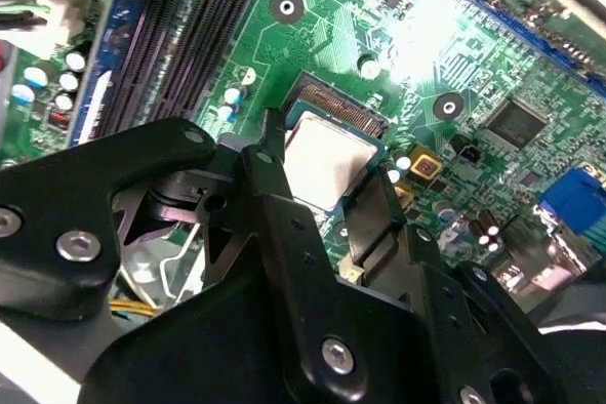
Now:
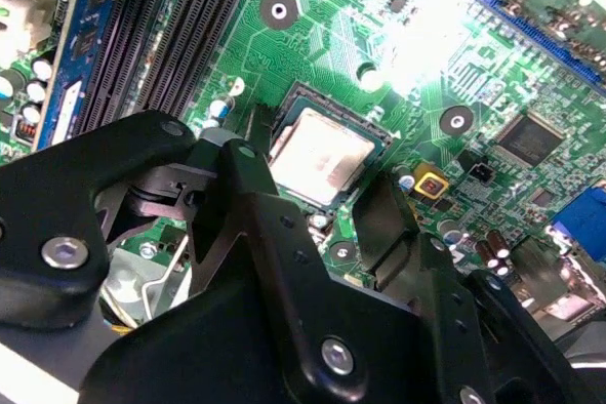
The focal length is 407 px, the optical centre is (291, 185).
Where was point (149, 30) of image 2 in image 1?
[169, 25]
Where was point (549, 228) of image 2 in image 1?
[535, 207]
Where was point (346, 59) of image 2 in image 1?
[347, 51]
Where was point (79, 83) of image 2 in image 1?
[109, 73]
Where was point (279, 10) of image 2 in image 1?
[287, 7]
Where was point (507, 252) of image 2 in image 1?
[497, 230]
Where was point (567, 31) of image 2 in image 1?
[537, 21]
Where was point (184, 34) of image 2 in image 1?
[201, 28]
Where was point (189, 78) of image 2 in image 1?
[205, 69]
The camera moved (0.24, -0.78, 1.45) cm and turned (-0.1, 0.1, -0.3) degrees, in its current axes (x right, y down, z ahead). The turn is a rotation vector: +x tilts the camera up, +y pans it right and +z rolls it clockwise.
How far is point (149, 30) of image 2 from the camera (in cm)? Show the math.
Same point in image 1: (169, 25)
Lens distortion: small
Without the rotation = (169, 25) rotated by (0.1, -0.1, 0.3) degrees = (169, 23)
Parallax in x = 169 − 149 = 20 px
Pixels from centre = 169 − 291 = -122 px
Depth = (focal length × move right − pixels from centre × move ahead) ÷ parallax = (407 × 0.24 − (-122) × 1.45) ÷ 20 = (97.68 − (-176.9)) ÷ 20 = 274.58 ÷ 20 = 13.7 cm
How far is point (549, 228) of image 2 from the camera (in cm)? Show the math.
Same point in image 1: (535, 207)
Lens distortion: small
Without the rotation = (535, 207) rotated by (0.1, -0.1, 0.3) degrees = (534, 208)
Parallax in y = 208 − 228 = -20 px
Pixels from centre = 208 − 185 = 23 px
Depth = (focal length × move down − pixels from centre × move ahead) ÷ parallax = (407 × (-0.78) − 23 × 1.45) ÷ (-20) = (-317.46 − 33.35) ÷ (-20) = -350.81 ÷ (-20) = 17.5 cm
